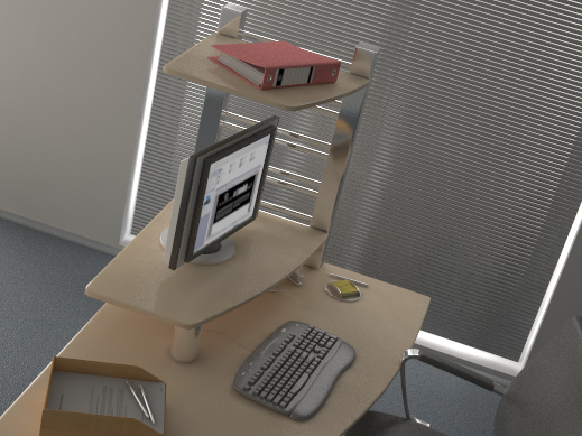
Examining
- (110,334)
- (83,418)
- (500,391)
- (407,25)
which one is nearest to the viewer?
(83,418)

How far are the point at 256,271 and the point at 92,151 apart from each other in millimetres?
1755

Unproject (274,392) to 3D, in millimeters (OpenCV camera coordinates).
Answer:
(-48, 504, 2854)

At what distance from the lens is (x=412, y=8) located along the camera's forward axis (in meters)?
4.09

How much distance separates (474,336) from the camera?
4595mm

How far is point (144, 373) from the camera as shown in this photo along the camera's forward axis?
269cm

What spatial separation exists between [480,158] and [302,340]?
1.51 m

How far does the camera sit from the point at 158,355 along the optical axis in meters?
2.94

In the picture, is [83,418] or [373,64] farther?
[373,64]

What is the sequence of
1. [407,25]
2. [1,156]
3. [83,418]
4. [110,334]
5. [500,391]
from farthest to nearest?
[1,156] → [407,25] → [500,391] → [110,334] → [83,418]

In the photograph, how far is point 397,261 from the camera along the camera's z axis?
455 centimetres

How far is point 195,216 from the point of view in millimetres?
2952

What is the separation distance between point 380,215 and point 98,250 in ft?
4.57

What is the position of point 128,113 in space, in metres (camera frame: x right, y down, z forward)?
(-0.74, -0.47, 4.54)

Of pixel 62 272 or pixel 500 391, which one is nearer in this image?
pixel 500 391

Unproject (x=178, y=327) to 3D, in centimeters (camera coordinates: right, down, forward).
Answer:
(-33, 32, 289)

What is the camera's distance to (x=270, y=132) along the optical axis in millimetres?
3201

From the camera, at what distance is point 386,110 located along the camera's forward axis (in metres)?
4.28

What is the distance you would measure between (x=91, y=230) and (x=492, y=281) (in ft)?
6.32

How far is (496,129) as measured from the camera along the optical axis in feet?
13.7

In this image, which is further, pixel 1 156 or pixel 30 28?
pixel 1 156

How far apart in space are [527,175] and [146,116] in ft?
5.74

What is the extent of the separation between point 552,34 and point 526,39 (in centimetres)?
10
